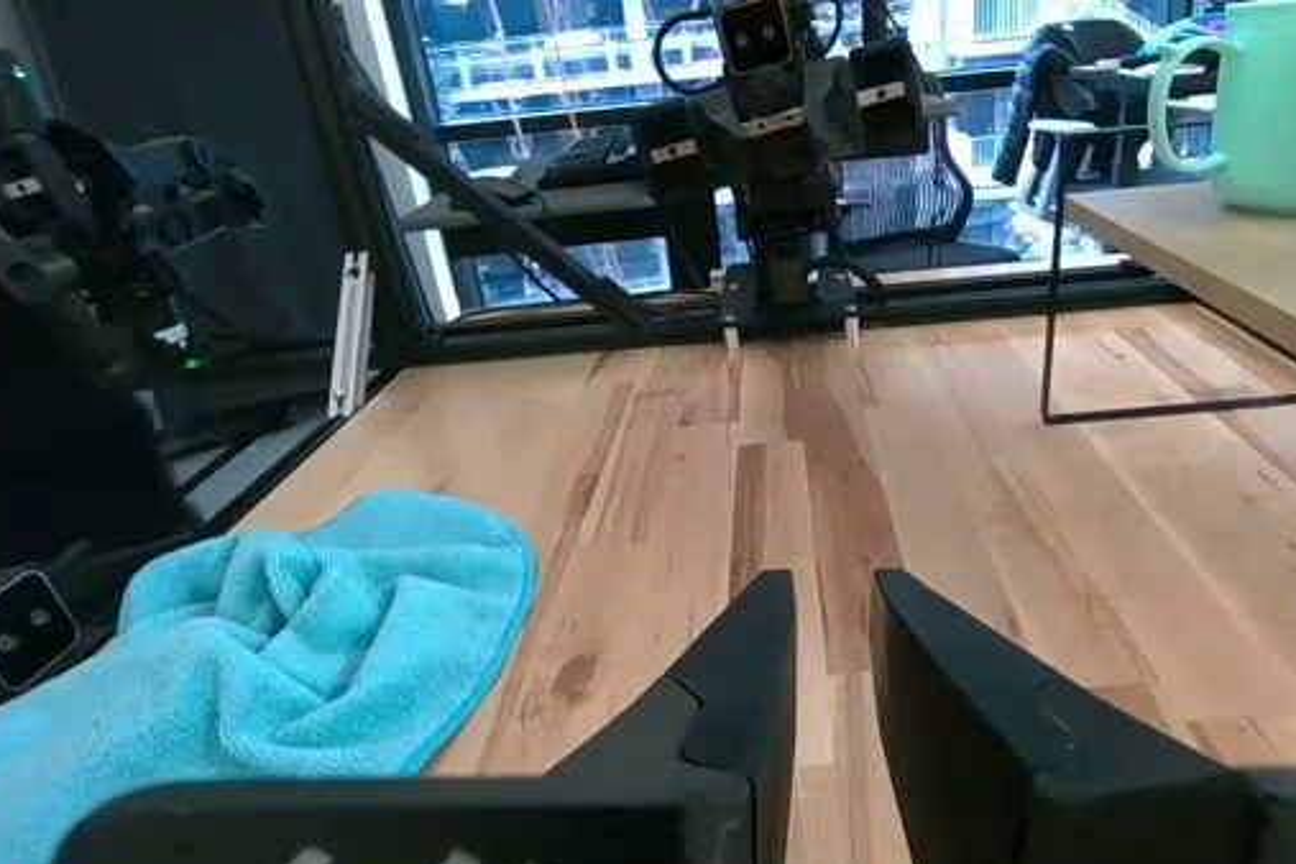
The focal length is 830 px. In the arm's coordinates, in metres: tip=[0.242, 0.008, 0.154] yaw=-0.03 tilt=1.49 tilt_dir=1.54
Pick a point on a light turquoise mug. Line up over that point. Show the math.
Light turquoise mug: at (1276, 167)
Going straight down, the gripper lands: below the image
Gap right in the image ≈ 0.236 m
Gap up in the image ≈ 0.322 m
Image right, in the arm's axes = (cos(yaw), sin(yaw)) = (cos(-0.03), sin(-0.03)) = (1.000, -0.030)
Image up, in the arm's axes = (-sin(yaw), cos(yaw)) = (0.030, 1.000)
Move = gap right * image right + gap up * image up = 0.236 * (1.000, -0.030) + 0.322 * (0.030, 1.000) = (0.246, 0.315) m
Goal = tip + move = (0.242, 0.008) + (0.246, 0.315) = (0.488, 0.323) m
Distance to move = sqrt(0.246^2 + 0.315^2) = 0.400 m
Lined up to begin with (within 0.02 m)? 0.400 >= 0.02, so no
